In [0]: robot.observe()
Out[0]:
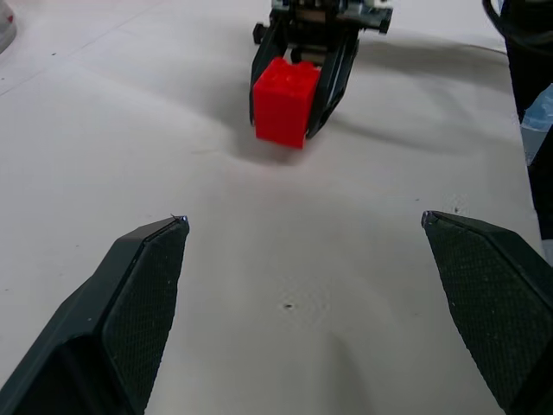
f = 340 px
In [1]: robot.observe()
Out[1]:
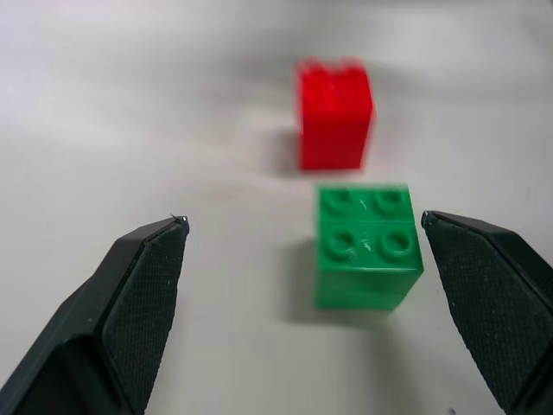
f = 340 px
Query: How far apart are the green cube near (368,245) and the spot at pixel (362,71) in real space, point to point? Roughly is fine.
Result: approximately 8 centimetres
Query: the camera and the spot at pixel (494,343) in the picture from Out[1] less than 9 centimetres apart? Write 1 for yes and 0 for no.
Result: 1
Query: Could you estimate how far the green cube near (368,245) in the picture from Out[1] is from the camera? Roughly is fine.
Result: approximately 10 centimetres
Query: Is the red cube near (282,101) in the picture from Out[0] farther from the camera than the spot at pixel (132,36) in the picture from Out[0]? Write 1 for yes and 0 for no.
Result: 0
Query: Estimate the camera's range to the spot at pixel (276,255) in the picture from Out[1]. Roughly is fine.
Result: approximately 14 centimetres
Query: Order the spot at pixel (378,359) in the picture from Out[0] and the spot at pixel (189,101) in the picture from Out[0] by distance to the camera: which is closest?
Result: the spot at pixel (378,359) in the picture from Out[0]
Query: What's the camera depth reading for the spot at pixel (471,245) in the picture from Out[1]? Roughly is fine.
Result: approximately 8 centimetres
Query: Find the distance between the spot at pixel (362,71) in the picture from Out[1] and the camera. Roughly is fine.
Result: approximately 14 centimetres
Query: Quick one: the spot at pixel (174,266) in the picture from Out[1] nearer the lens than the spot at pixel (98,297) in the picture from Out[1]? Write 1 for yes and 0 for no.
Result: 0
